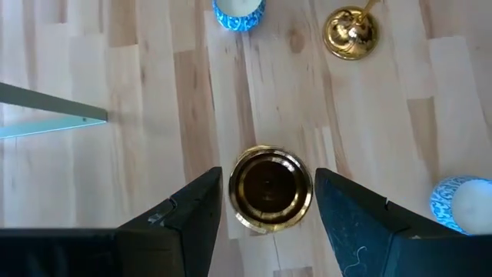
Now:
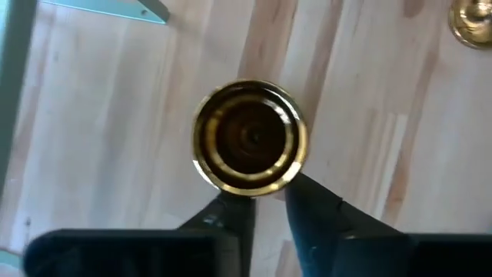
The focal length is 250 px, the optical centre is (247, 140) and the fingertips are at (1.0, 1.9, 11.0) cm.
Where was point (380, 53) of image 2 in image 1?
[287, 85]
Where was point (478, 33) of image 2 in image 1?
[351, 51]
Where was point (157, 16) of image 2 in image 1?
[97, 119]
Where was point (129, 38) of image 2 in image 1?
[78, 144]
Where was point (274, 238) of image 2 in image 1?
[265, 271]
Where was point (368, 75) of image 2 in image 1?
[285, 104]
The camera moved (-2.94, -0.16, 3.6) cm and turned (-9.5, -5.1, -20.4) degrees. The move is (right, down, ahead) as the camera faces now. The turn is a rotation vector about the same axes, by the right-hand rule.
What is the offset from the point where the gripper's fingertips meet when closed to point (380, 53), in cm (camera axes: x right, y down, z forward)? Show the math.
Match in image 1: (287, 85)
Lens distortion: small
Corrected for the turn = (287, 85) rotated by (9.5, 5.1, 20.4) degrees = (338, 62)
Disparity in x = 338 - 380 = -42 px
Pixels from centre = 338 - 247 = 91 px
Depth = (focal length * move right - pixels from centre * move ahead) / disparity = (250 * (-2.94) - 91 * 3.6) / (-42) = (-735 - 327.6) / (-42) = -1062.6 / (-42) = 25.3 cm
Right of the camera ≈ 13.6 cm
Down from the camera ≈ -8.9 cm
Offset = (right, down, depth) - fingertips = (13.6, -8.9, 25.3) - (1.0, 1.9, 11.0) = (12.6, -10.8, 14.3) cm
Between the fingers? no
